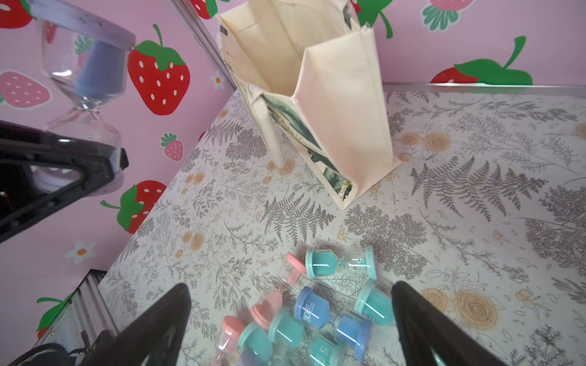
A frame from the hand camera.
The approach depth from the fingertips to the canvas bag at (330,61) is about 6.8 inches.
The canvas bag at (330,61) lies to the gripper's right.
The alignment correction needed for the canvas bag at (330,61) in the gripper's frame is 1.6 inches right and 3.7 inches up.
